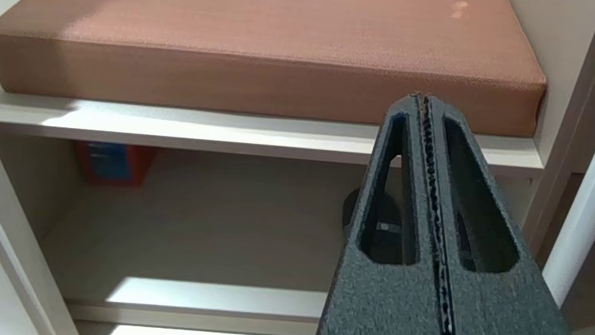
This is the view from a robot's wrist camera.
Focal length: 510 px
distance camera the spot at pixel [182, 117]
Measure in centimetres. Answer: 65.5 centimetres.
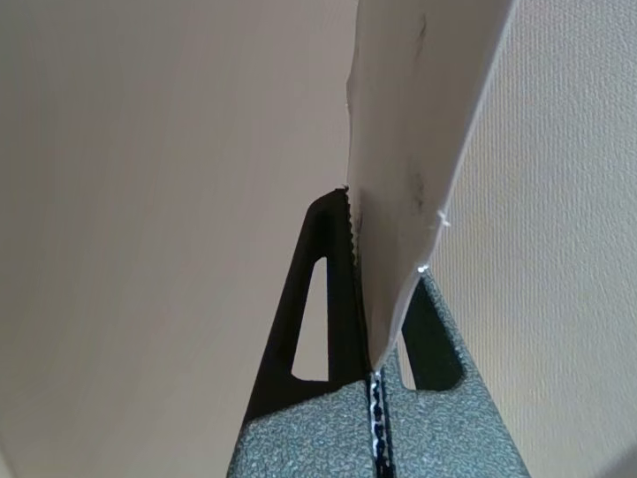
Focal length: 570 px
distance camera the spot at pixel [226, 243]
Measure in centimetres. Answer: 32.3 centimetres.
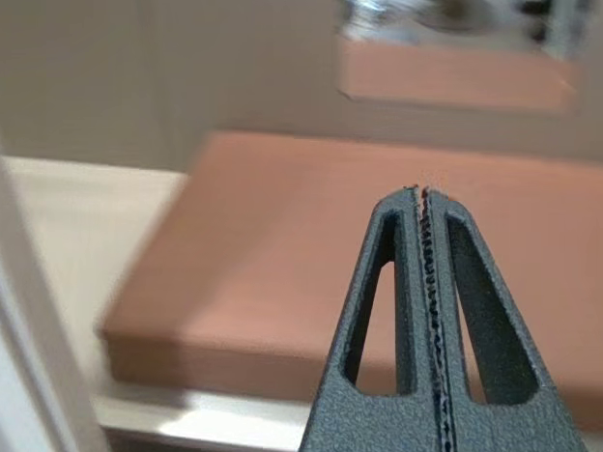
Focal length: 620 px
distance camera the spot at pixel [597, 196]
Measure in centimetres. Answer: 83.5 centimetres.
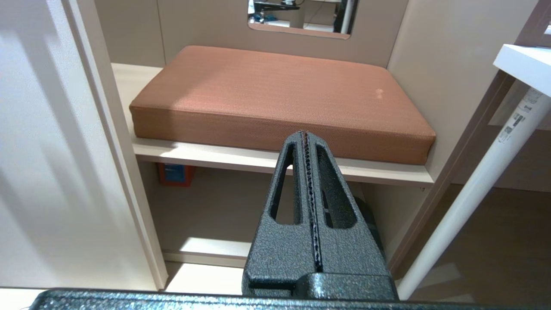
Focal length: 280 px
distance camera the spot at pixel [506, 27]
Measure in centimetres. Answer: 44.9 centimetres.
